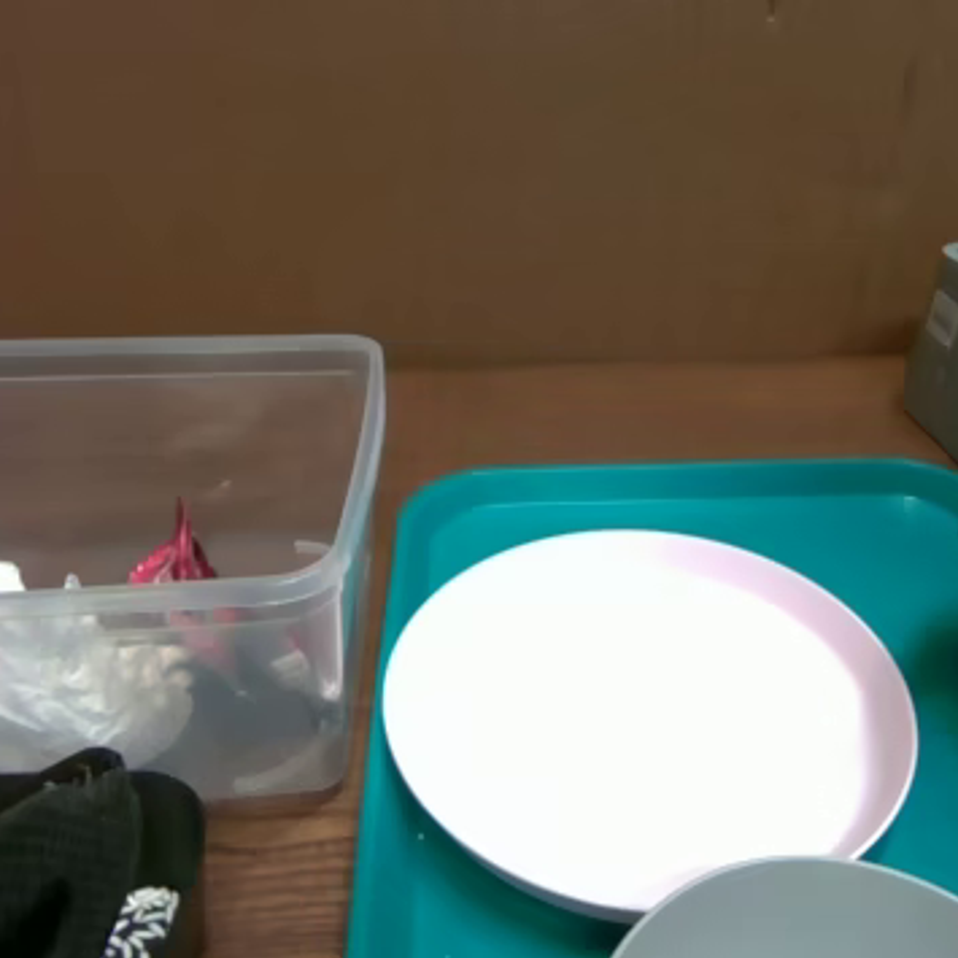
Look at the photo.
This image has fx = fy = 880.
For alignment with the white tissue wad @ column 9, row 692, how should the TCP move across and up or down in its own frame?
You'd move 15.4 cm left and 8.6 cm down.
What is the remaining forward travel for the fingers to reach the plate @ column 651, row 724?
Estimated 17.6 cm.
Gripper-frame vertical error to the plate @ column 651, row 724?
Move 14.3 cm down.
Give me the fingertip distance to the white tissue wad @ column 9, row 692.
Something like 21.5 cm.
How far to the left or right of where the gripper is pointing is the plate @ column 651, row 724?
3.3 cm right, more or less.
